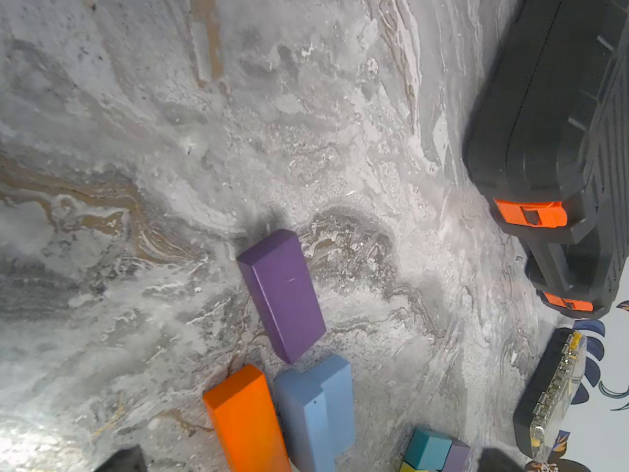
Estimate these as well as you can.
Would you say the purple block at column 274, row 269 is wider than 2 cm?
Yes
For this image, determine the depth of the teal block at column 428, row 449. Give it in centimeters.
32.3 cm
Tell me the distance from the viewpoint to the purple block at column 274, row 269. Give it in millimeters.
165 mm
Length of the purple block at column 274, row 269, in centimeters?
6.0 cm
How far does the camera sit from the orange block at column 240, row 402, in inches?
6.6 in
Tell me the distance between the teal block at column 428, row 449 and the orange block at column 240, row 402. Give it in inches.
9.1 in
